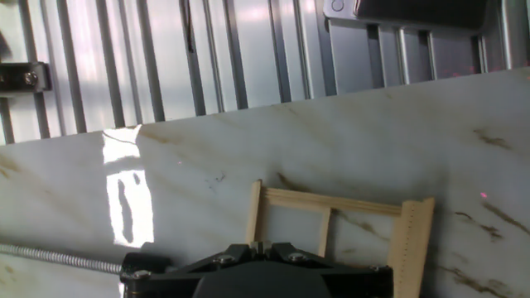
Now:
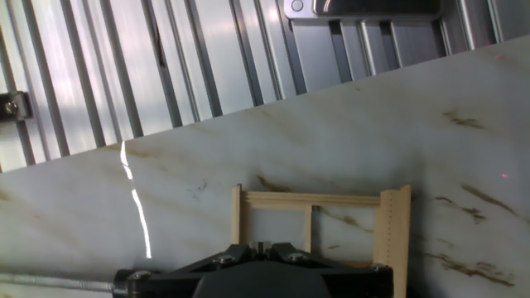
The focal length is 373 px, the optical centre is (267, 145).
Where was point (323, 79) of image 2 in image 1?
[355, 82]
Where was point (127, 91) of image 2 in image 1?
[153, 73]
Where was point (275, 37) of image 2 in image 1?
[310, 35]
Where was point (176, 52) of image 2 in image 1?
[207, 39]
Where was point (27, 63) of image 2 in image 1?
[51, 33]
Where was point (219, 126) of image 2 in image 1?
[243, 118]
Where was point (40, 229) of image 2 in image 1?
[47, 205]
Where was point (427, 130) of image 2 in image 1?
[455, 144]
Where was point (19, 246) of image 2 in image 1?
[24, 219]
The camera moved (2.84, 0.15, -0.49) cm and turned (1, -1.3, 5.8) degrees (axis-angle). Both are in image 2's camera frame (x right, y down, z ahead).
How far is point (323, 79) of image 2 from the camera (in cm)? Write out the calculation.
Match in image 1: (355, 82)
Lens distortion: small
Without the rotation = (355, 82) rotated by (-1, 1.3, -5.8) degrees = (357, 79)
Shift in x = 357 - 323 = 34 px
Pixels from centre = 357 - 267 = 90 px
Depth = (focal length × move right - pixels from centre × move ahead) / shift = (373 × 2.84 - 90 × (-0.49)) / 34 = (1059.32 - (-44.1)) / 34 = 1103.42 / 34 = 32.5 cm
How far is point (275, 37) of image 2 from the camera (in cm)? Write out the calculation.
Match in image 1: (310, 35)
Lens distortion: small
Without the rotation = (310, 35) rotated by (-1, 1.3, -5.8) degrees = (307, 38)
Shift in x = 307 - 275 = 32 px
Pixels from centre = 307 - 267 = 40 px
Depth = (focal length × move right - pixels from centre × move ahead) / shift = (373 × 2.84 - 40 × (-0.49)) / 32 = (1059.32 - (-19.6)) / 32 = 1078.92 / 32 = 33.7 cm
